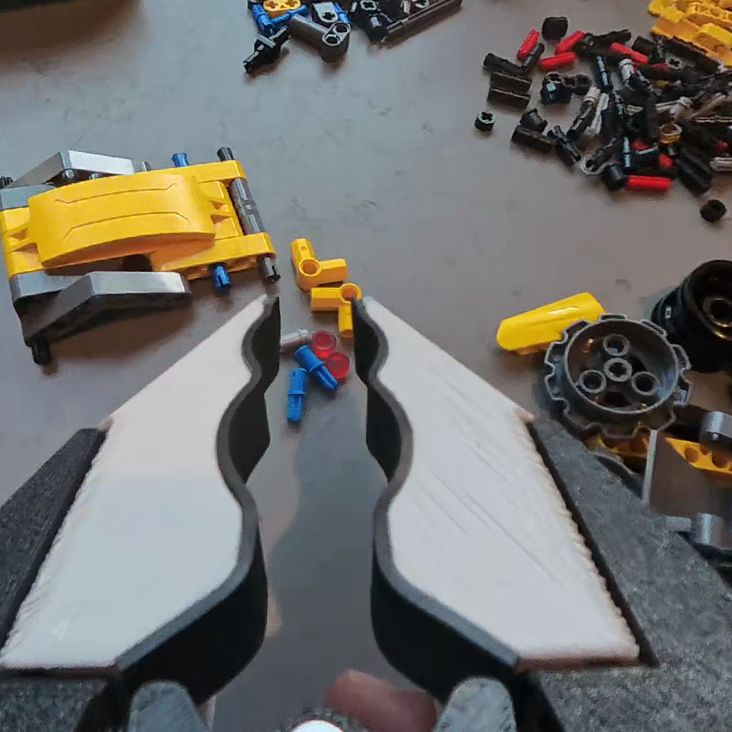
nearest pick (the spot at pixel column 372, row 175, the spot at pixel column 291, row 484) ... The spot at pixel column 291, row 484.
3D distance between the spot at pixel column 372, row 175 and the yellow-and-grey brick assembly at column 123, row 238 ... 94 millimeters.
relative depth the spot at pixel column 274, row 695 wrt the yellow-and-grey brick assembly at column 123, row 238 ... -25 millimeters.
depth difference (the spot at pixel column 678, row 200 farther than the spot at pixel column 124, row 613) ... 173 millimeters.
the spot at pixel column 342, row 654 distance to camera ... 155 millimeters.
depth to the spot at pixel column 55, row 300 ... 170 millimeters.
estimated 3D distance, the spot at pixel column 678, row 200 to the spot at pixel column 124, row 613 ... 241 millimeters.
